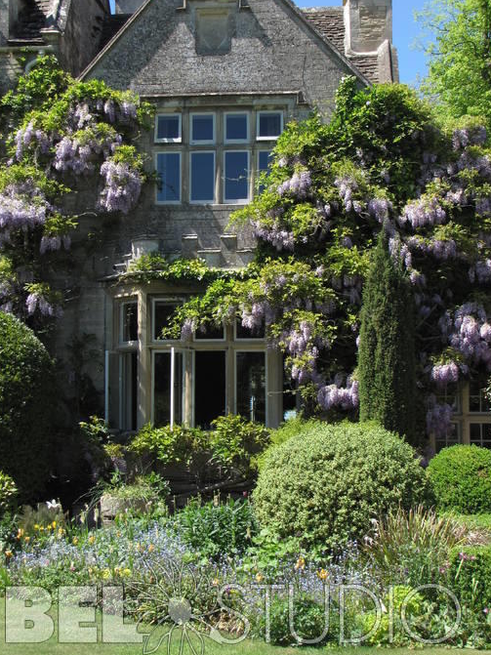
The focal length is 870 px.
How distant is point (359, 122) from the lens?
14726 millimetres

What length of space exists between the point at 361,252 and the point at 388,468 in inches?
232

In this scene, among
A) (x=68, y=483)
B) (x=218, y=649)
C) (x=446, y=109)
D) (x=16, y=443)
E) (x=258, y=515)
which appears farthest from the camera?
(x=446, y=109)

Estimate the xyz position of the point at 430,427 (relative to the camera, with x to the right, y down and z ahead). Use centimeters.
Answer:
(290, 156, 1371)

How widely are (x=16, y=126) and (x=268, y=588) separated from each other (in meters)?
11.1

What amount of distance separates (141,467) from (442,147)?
7313 millimetres

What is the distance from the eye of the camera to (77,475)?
13769 millimetres

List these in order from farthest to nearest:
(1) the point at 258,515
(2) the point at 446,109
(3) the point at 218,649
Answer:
(2) the point at 446,109, (1) the point at 258,515, (3) the point at 218,649

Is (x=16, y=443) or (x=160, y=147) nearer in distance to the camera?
(x=16, y=443)

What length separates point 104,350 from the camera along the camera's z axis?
15.1 meters

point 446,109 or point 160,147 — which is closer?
point 160,147

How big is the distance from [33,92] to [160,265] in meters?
4.37

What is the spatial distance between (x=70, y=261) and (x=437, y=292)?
6366 mm

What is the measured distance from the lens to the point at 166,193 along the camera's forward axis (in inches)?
607

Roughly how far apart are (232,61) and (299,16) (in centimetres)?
145

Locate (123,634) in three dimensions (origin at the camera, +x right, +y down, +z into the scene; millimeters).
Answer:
(-1019, 2565, 7312)

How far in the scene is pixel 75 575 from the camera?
860 centimetres

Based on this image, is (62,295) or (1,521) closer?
(1,521)

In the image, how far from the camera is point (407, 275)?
13671mm

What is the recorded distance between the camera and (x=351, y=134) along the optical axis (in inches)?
579

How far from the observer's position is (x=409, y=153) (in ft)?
48.3

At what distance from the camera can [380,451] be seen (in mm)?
9220

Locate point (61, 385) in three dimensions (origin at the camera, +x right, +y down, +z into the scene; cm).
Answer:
(-320, 100, 1507)
